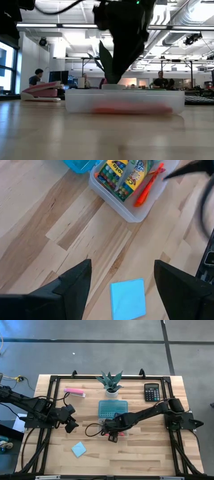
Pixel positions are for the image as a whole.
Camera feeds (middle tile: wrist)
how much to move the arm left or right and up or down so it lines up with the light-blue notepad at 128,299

2.1 centimetres to the right, 15.5 centimetres down.

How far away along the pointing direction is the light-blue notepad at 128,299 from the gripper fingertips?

13.9 centimetres.

